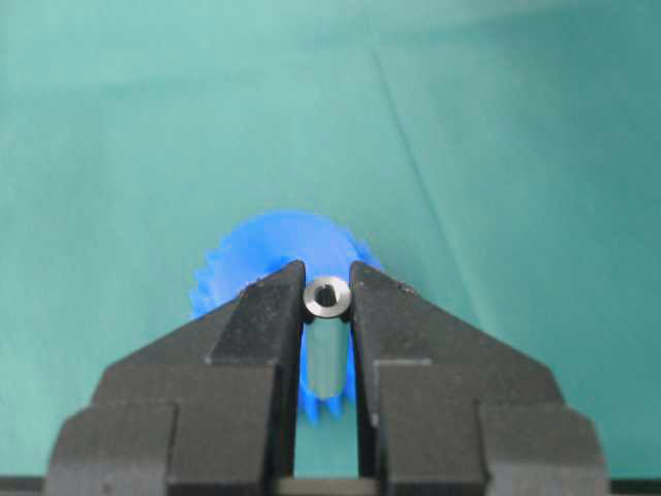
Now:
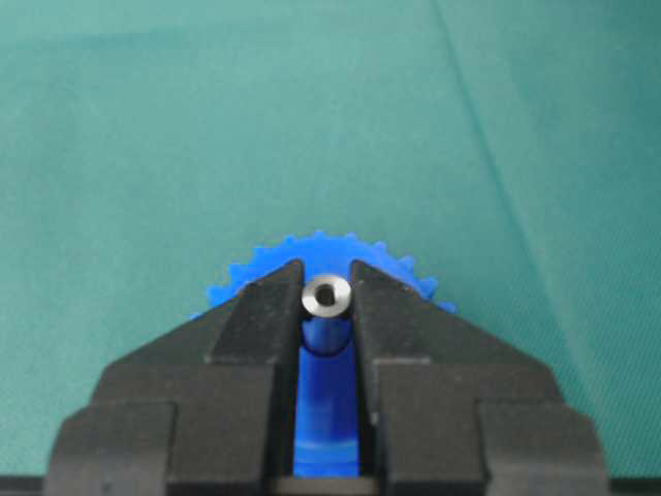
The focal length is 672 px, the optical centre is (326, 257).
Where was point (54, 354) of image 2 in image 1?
[92, 314]
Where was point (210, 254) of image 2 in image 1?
[206, 241]
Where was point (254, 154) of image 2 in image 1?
[238, 169]
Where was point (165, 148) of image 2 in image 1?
[171, 166]
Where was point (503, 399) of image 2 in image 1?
on the gripper
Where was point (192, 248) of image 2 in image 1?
[193, 237]
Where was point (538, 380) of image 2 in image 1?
on the gripper
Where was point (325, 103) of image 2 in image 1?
[292, 130]
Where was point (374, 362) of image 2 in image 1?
on the gripper
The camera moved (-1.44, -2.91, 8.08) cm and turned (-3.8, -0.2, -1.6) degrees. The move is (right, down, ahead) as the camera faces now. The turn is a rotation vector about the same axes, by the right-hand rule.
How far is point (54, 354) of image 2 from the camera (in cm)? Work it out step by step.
Match in image 1: (92, 314)
Lens distortion: small
Corrected for the turn = (92, 314) rotated by (3.8, 0.2, 1.6) degrees = (94, 263)
Disparity in y = 263 - 354 = -91 px
Pixels from centre = 263 - 257 = 6 px
Depth = (focal length × move down - pixels from centre × move ahead) / disparity = (672 × (-2.91) - 6 × 8.08) / (-91) = (-1955.52 - 48.48) / (-91) = -2004 / (-91) = 22.0 cm
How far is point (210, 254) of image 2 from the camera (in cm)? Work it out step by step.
Match in image 1: (206, 241)
Lens distortion: small
Corrected for the turn = (206, 241) rotated by (3.8, 0.2, 1.6) degrees = (209, 193)
Disparity in y = 193 - 254 = -61 px
Pixels from centre = 193 - 257 = -64 px
Depth = (focal length × move down - pixels from centre × move ahead) / disparity = (672 × (-2.91) - (-64) × 8.08) / (-61) = (-1955.52 - (-517.12)) / (-61) = -1438.4 / (-61) = 23.6 cm
